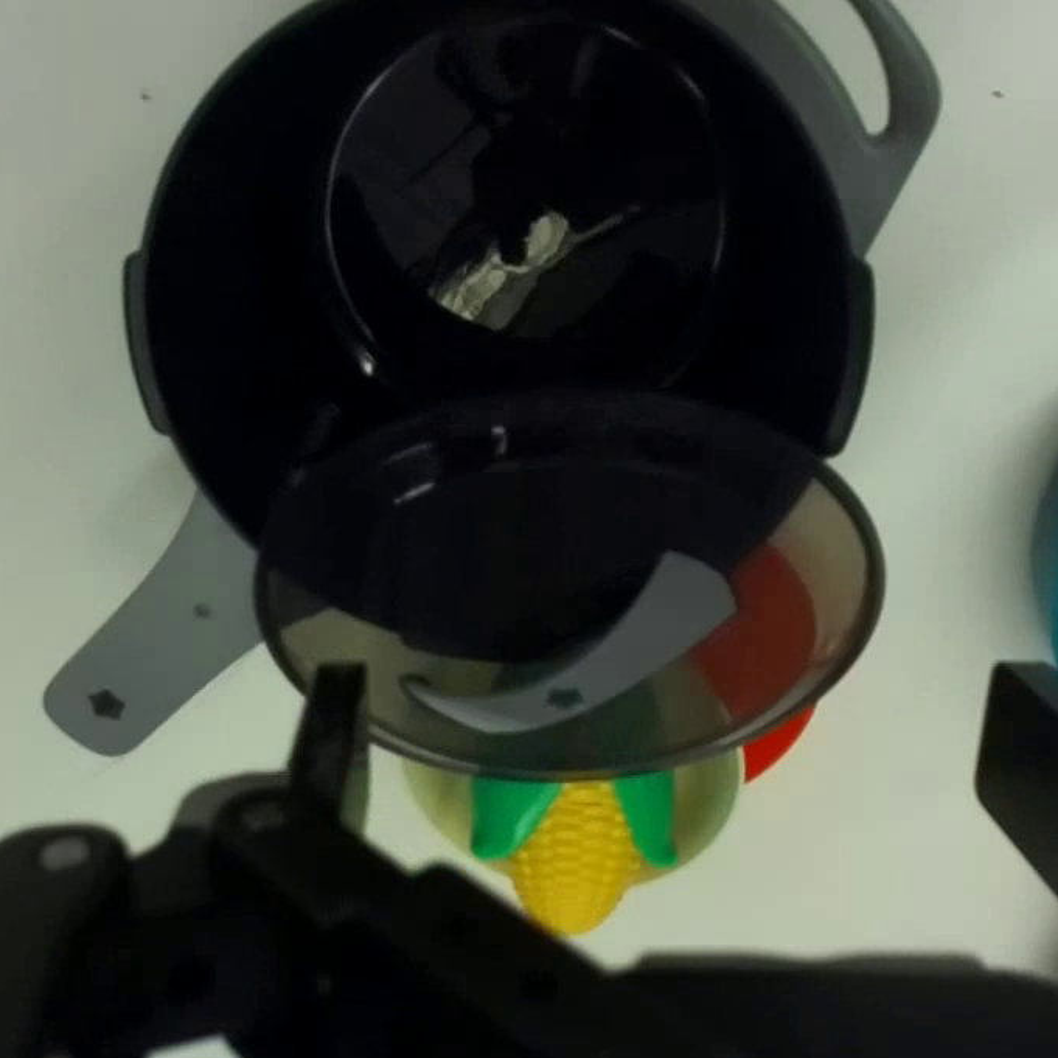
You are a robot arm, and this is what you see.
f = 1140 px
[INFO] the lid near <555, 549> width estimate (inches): 4.2
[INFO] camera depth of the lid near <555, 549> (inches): 7.3
